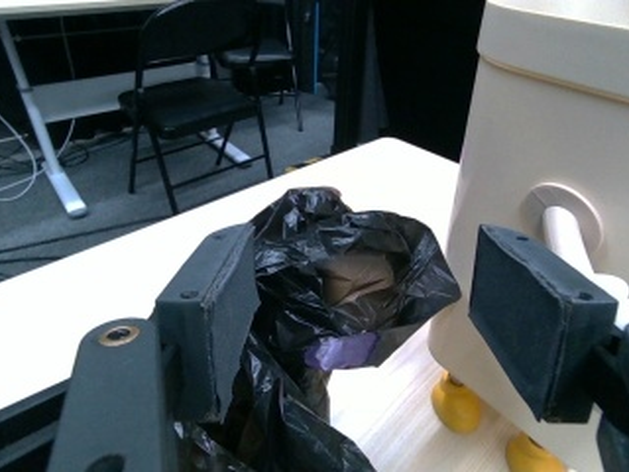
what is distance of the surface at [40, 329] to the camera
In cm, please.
41.8 cm
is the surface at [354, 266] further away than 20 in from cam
no
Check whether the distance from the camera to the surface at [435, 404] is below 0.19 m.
no
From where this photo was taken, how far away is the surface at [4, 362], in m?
0.387 m
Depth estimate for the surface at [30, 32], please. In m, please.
1.667 m
